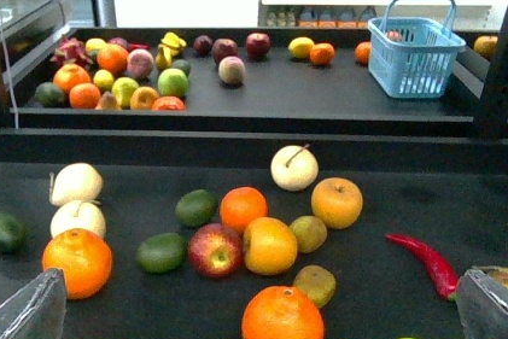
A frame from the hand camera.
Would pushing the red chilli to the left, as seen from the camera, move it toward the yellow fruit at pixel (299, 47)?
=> yes
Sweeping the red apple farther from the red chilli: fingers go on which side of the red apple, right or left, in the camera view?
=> right
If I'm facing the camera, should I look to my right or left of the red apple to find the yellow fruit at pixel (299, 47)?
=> left
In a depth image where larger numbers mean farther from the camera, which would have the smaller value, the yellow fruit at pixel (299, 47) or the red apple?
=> the red apple
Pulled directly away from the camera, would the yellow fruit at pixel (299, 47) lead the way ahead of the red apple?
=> yes
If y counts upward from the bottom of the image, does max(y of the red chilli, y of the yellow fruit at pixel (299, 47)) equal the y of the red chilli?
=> no
